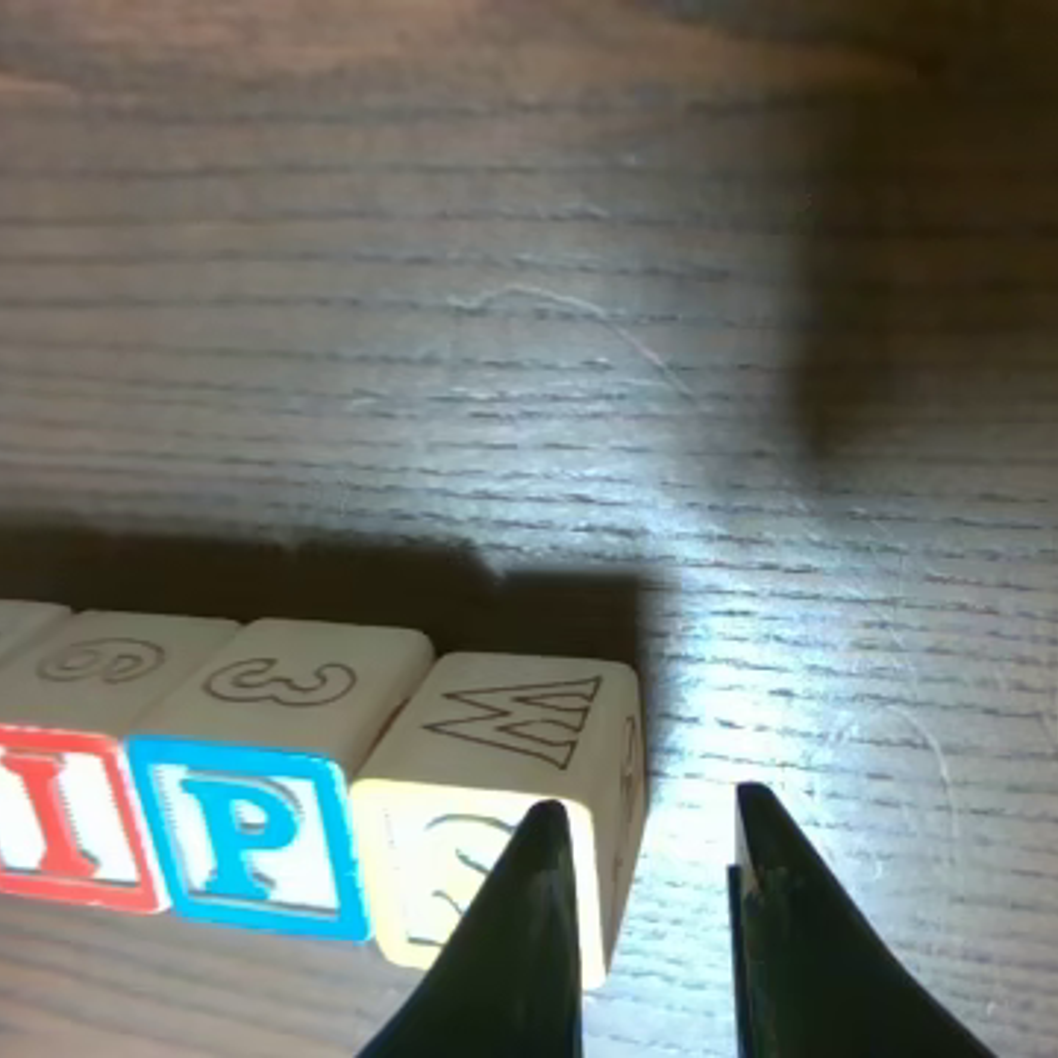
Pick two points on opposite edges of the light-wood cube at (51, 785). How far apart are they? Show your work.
True size ≈ 4.1 cm
Opposite edges: (22, 893), (99, 613)
Apparent size = √((99 − 22)² + (893 − 613)²) = 290 px
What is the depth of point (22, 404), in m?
0.138
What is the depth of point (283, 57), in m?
0.111
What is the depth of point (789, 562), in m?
0.123
